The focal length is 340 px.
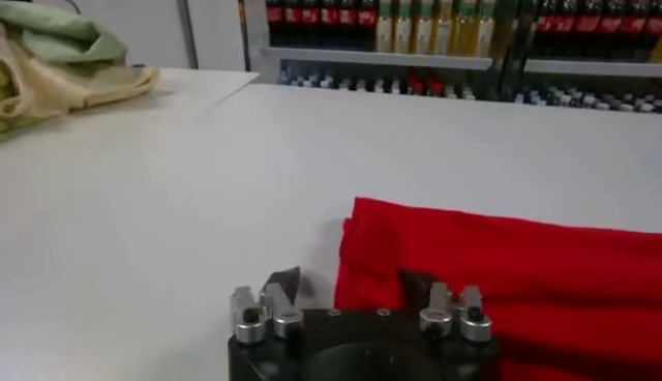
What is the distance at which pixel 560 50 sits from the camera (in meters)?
1.220

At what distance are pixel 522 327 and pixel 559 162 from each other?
0.875ft

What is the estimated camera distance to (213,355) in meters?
0.201

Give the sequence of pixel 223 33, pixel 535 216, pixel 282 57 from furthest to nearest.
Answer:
pixel 223 33, pixel 282 57, pixel 535 216

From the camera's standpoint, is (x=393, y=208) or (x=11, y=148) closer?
(x=393, y=208)

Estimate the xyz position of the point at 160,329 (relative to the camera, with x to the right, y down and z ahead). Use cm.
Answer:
(-10.8, 8.5, 21.5)

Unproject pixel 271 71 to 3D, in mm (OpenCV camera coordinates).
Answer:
(-267, -553, 1522)

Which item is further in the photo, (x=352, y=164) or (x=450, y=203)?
(x=352, y=164)

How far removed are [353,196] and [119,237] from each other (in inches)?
8.35

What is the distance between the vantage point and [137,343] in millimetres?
207

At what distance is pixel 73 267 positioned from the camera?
0.848ft

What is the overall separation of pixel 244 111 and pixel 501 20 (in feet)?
3.532

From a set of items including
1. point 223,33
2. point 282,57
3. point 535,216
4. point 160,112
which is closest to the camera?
point 535,216

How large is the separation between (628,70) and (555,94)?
21.6 centimetres

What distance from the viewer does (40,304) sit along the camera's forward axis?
22.9 centimetres

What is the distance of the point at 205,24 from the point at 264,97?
1698 millimetres

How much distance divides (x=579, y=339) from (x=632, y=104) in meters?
1.555

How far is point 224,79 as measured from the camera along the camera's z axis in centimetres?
69.2

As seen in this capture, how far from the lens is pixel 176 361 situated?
0.198m

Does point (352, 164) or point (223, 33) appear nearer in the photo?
point (352, 164)

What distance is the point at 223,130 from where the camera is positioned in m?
0.476

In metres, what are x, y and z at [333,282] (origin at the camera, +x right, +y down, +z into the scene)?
(0.002, 0.065, 0.260)

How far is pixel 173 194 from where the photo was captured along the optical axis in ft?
1.127
